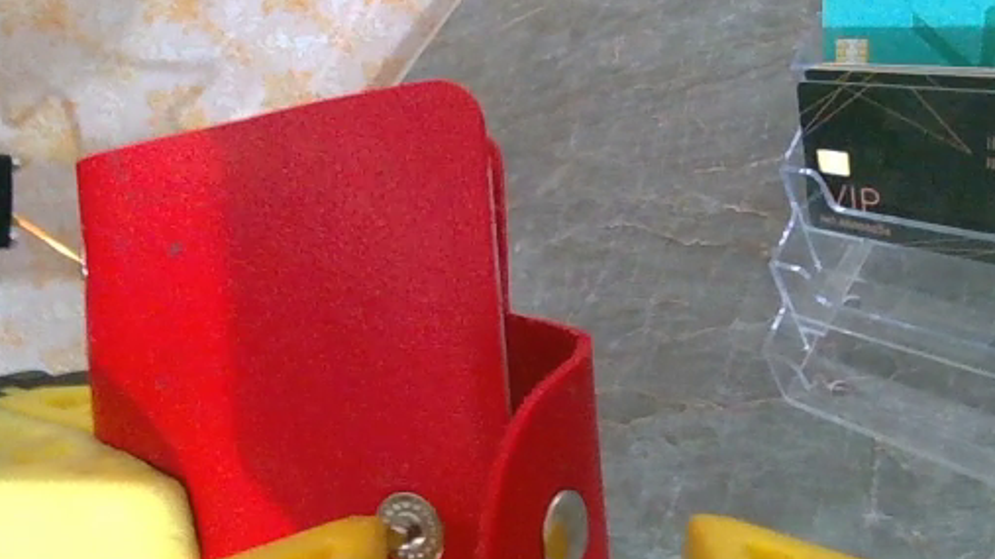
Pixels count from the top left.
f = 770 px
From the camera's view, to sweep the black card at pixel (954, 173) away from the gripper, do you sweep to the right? yes
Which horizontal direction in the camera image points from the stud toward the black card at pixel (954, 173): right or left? right
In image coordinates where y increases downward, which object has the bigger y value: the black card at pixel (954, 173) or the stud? the stud
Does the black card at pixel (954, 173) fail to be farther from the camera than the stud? no
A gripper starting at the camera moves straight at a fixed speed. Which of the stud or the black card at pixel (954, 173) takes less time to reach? the stud
